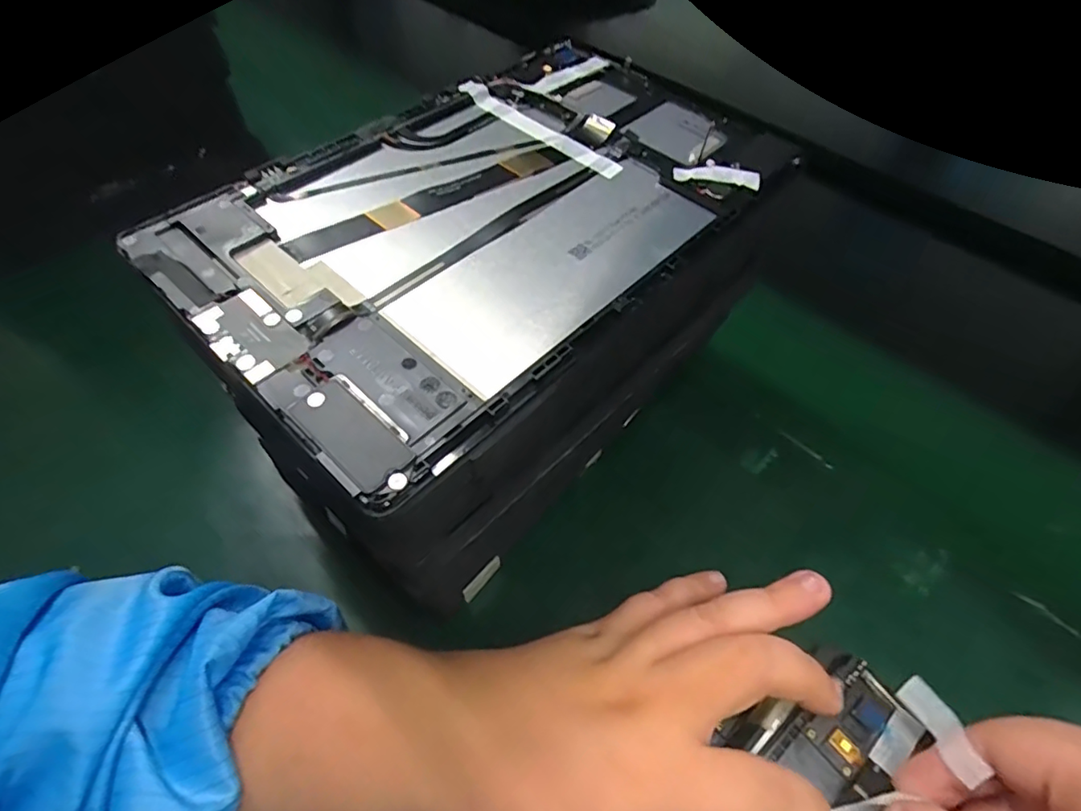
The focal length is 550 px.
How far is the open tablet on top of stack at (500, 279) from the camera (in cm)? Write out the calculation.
Endpoints: (229, 394), (791, 146)
Actual span ≈ 24.2 cm
Span in the image = √((791 - 229)² + (394 - 146)²) = 614 px
Distance = focal length · actual span / span in the image = 550 · 24.2 / 614 = 21.7 cm
